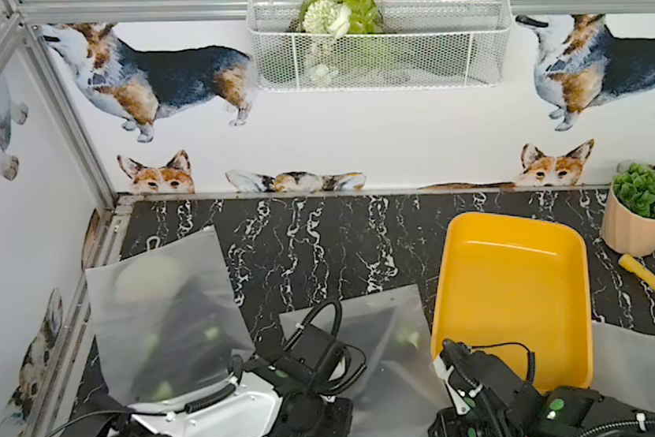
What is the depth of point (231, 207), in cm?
123.4
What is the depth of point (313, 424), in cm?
76.8
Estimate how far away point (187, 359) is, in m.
0.963
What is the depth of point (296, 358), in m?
0.737
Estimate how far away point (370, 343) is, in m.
0.976
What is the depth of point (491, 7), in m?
0.942
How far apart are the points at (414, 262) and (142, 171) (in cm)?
59.9
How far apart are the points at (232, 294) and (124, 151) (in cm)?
39.1
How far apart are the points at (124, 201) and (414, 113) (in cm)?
64.8
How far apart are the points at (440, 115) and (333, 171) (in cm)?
25.6
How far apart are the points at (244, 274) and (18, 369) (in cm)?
39.8
